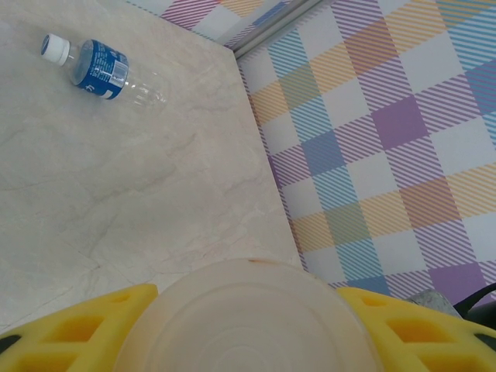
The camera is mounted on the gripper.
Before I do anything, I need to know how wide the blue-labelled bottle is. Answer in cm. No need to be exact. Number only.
6
